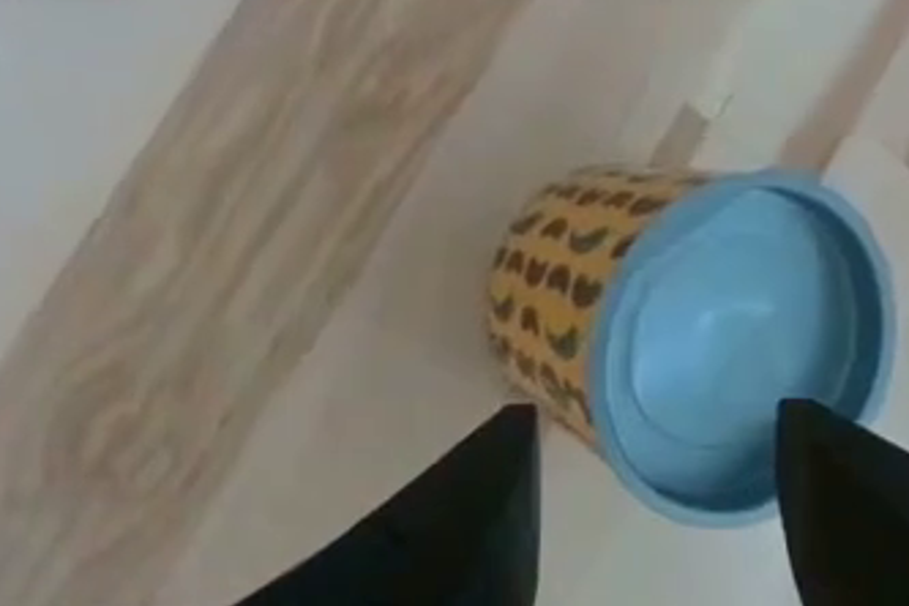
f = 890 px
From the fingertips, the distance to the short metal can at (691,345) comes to 7 cm.
